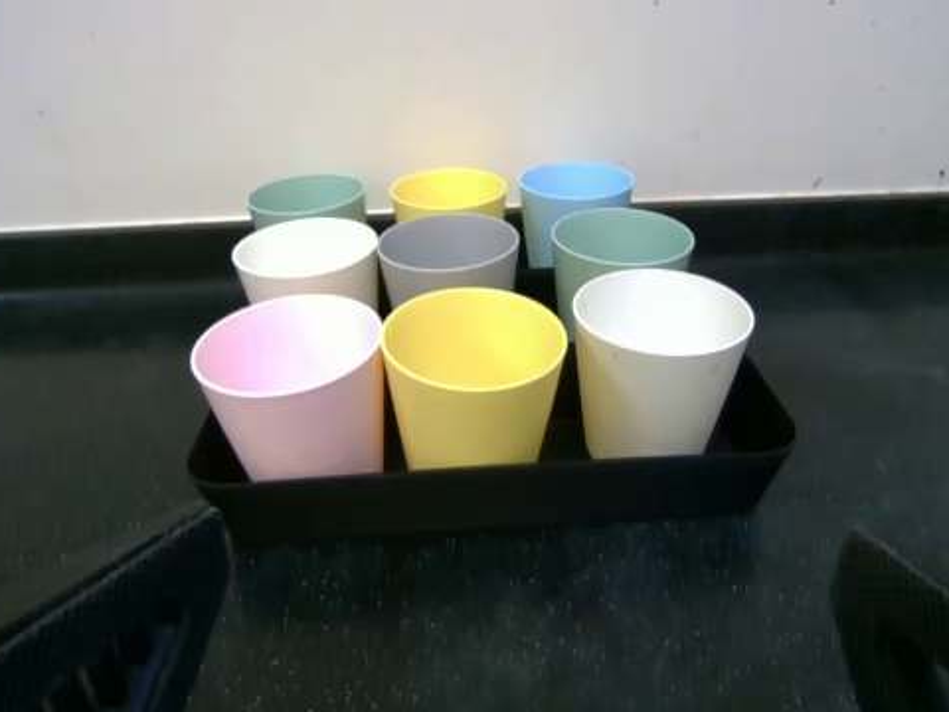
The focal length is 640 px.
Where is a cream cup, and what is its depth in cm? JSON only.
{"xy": [661, 356], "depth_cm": 26.7}
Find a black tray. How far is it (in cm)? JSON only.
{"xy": [469, 503], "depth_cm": 28.3}
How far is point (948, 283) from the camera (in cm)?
51.4
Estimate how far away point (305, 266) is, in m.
0.376
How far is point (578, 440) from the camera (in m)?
0.350
